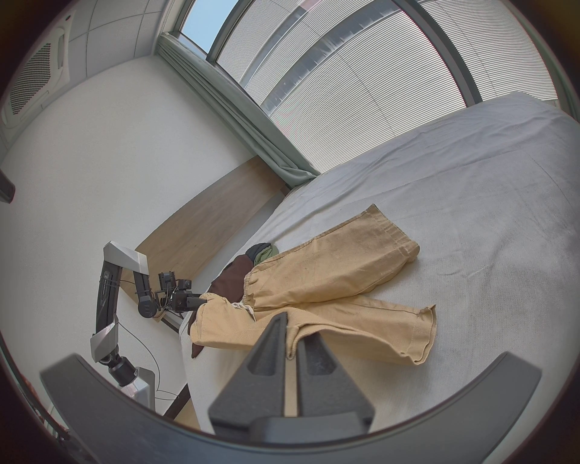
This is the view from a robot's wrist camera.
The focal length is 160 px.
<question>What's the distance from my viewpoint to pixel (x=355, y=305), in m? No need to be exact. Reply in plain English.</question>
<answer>The depth of pixel (x=355, y=305) is 0.23 meters.</answer>
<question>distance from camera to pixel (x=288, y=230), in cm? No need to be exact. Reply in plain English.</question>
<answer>Pixel (x=288, y=230) is at a depth of 69 centimeters.</answer>
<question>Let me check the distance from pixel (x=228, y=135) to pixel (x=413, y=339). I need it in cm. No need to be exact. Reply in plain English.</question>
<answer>Measured point to point, pixel (x=228, y=135) and pixel (x=413, y=339) are 167 centimeters apart.</answer>
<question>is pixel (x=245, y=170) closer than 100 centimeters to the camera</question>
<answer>No.</answer>
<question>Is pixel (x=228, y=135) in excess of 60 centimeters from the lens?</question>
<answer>Yes.</answer>
